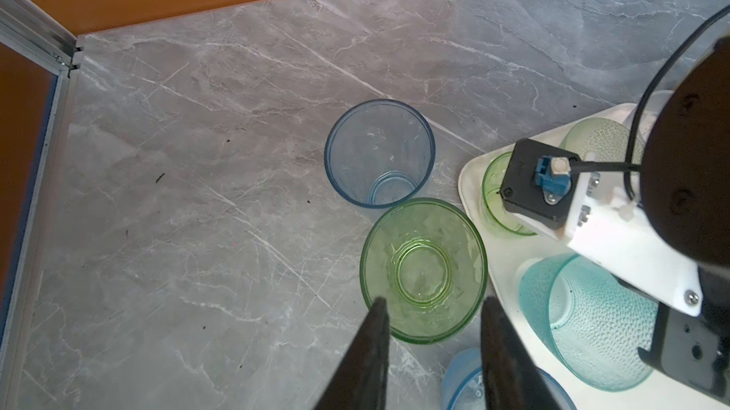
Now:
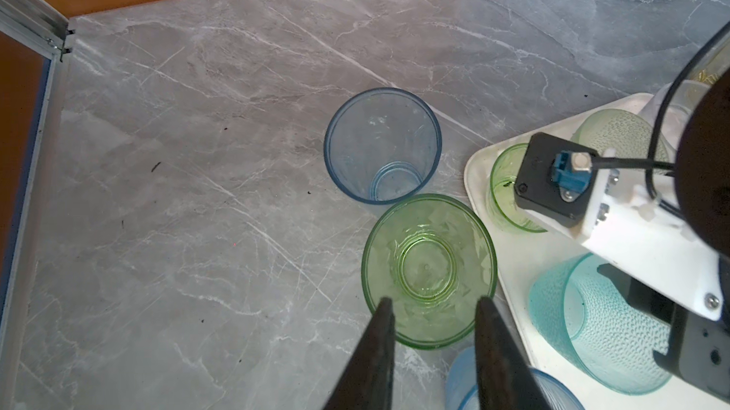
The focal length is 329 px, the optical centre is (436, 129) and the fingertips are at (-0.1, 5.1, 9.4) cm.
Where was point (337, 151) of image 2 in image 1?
[336, 161]
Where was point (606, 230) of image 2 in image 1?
[588, 231]
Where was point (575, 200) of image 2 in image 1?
[558, 203]
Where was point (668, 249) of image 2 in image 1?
[648, 248]
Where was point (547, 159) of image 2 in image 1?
[530, 164]
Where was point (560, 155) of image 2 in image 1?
[541, 160]
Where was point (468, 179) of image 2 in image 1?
[462, 187]
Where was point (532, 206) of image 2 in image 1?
[518, 210]
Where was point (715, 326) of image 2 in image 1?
[696, 322]
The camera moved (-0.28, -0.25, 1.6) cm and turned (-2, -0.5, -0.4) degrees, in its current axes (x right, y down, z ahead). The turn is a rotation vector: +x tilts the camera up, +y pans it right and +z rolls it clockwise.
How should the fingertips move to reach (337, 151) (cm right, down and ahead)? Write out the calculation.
Same point in image 1: (336, 161)
Lens distortion: small
With the camera's turn undone = (336, 161) rotated by (2, 0.5, 0.4) degrees = (339, 149)
Shift in x = 339 - 337 = 2 px, too small to triangulate
Estimated depth: about 24.3 cm
Right of the camera = (x - centre x) * depth / focal length = (337 - 436) * 24.3 / 329 = -7.3 cm
Down from the camera = (y - centre y) * depth / focal length = (151 - 129) * 24.3 / 329 = 1.6 cm
From the fingertips = (right, down, depth) - fingertips = (-7.3, 1.6, 24.3) - (-0.1, 5.1, 9.4) = (-7.2, -3.5, 14.9) cm
Is that point where the fingertips would close? no
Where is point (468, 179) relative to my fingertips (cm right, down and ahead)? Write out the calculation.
Same point in image 1: (462, 187)
Lens distortion: small
With the camera's turn undone = (462, 187) rotated by (2, 0.5, 0.4) degrees = (464, 175)
Shift in x = 464 - 468 = -4 px, too small to triangulate
Estimated depth: about 36.1 cm
Right of the camera: about 3.5 cm
Down from the camera: about 5.2 cm
From the fingertips = (right, down, depth) - fingertips = (3.5, 5.2, 36.1) - (-0.1, 5.1, 9.4) = (3.6, 0.1, 26.7) cm
Is that point where the fingertips would close? no
